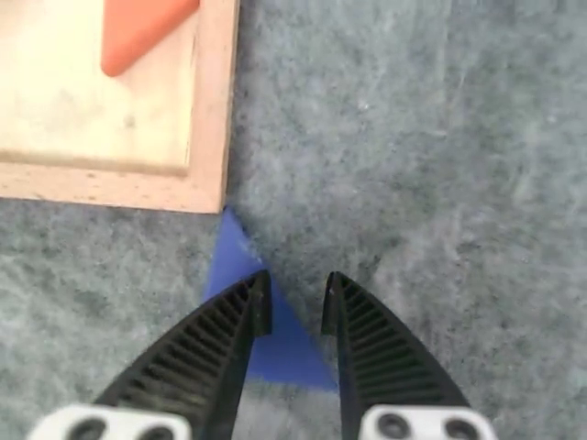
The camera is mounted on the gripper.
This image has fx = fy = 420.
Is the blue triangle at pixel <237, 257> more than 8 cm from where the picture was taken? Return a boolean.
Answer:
True
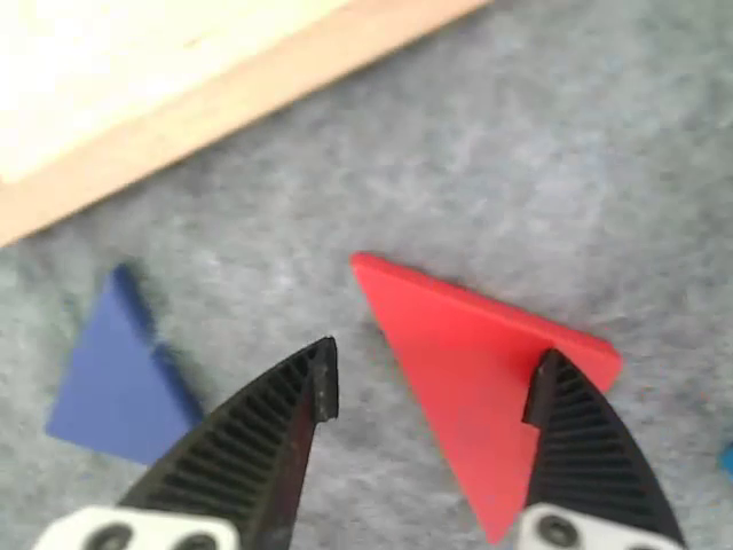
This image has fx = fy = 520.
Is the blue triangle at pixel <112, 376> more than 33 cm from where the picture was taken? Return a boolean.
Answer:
False
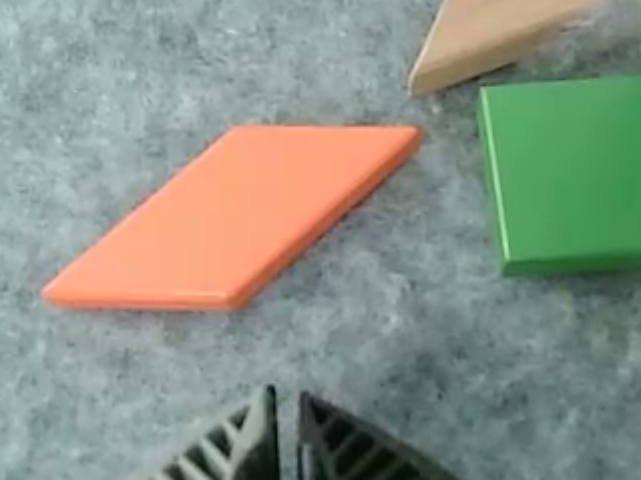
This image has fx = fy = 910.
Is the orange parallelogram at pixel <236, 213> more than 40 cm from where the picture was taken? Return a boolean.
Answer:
False
